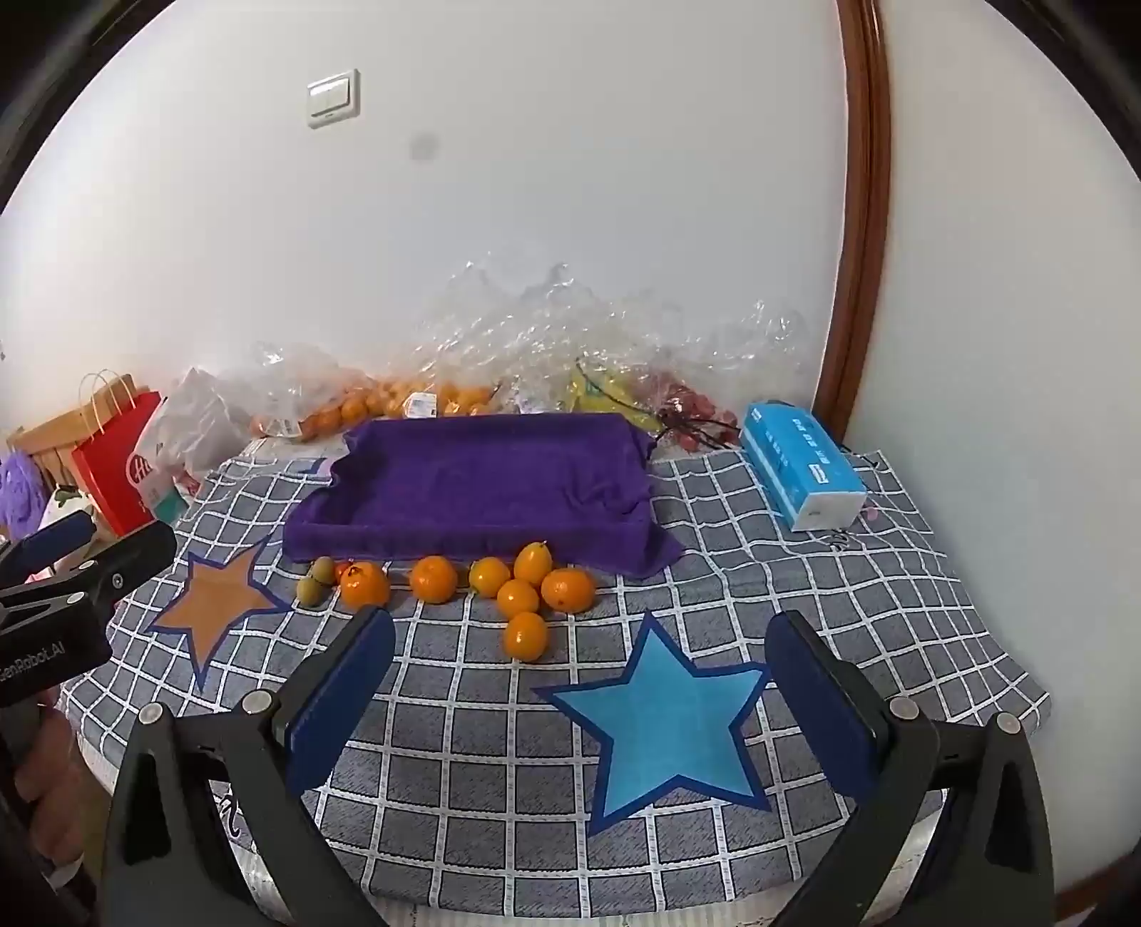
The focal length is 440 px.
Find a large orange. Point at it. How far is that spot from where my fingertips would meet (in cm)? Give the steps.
Where the fingertips would meet: at (582, 606), depth ≈ 12.9 cm
Large orange: at (568, 590), depth ≈ 32.7 cm
Ahead = object depth - fingertip depth = 32.7 - 12.9 = 19.8 cm
Right of the fingertips ≈ -0.9 cm
Down from the fingertips ≈ 4.3 cm
Straight-line distance = √(ahead² + right² + down²) = √(19.8² + (-0.9)² + 4.3²) = 20.3 cm
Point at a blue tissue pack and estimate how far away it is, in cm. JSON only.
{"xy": [802, 468], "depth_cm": 39.9}
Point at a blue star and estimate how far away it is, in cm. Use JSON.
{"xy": [663, 722], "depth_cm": 26.3}
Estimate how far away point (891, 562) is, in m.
0.356
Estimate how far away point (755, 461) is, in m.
0.480
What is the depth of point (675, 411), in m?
0.548
